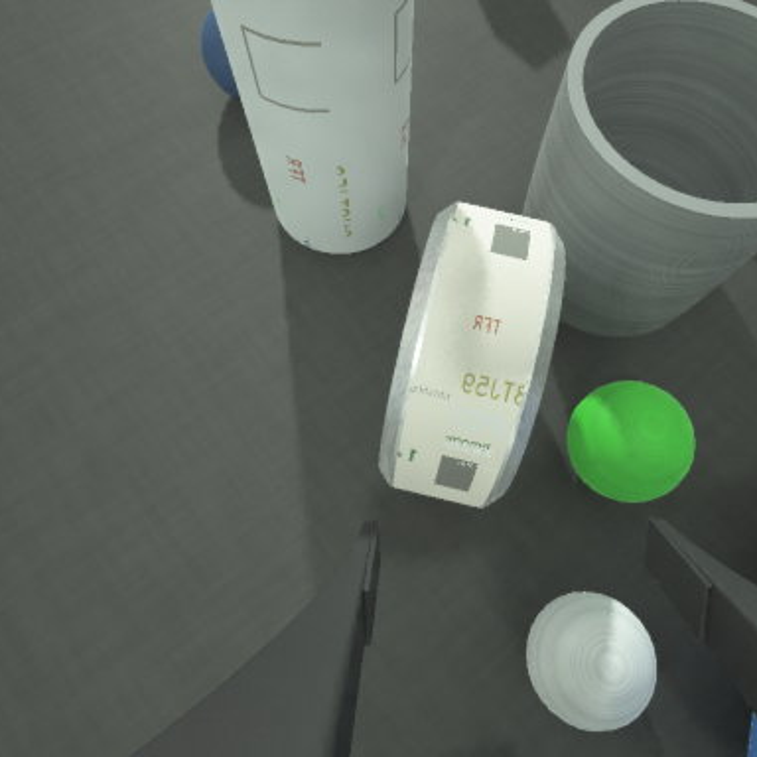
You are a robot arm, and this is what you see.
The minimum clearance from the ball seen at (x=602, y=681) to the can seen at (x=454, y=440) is 36mm.
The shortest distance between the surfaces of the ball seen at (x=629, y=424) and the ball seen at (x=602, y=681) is 30mm.
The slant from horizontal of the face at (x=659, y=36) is 90 deg.
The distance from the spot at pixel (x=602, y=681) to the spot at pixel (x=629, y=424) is 71mm.
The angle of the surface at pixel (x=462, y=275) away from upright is 89 deg.
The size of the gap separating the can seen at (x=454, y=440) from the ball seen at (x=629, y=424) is 21mm.
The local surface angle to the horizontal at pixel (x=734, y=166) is 88 deg.
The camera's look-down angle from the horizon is 70 deg.
